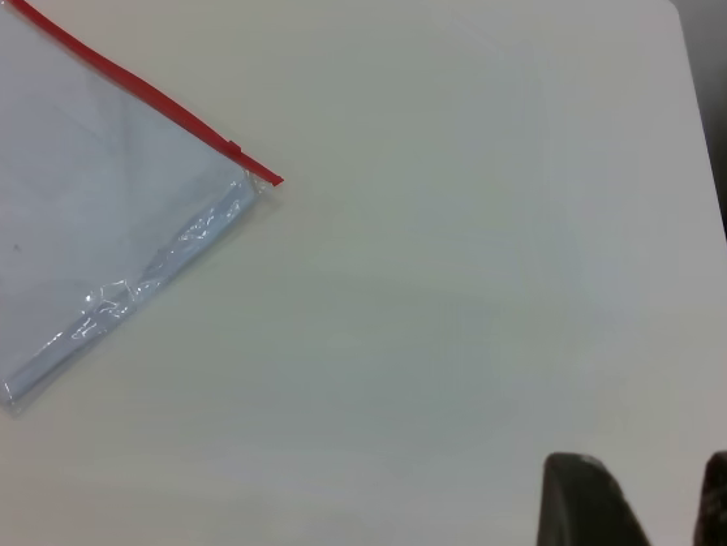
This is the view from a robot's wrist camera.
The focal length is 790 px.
[request] camera to pixel (327, 471) distance pls
[reply] 449 mm
[request] Estimate depth: pixel (411, 51).
[reply] 635 mm
[request] Depth of pixel (559, 319) from the viewer?
[reply] 514 mm
[request] Estimate the camera's range to pixel (295, 61).
[reply] 619 mm
[request] What's the range from the camera to pixel (443, 222)?
[reply] 548 mm
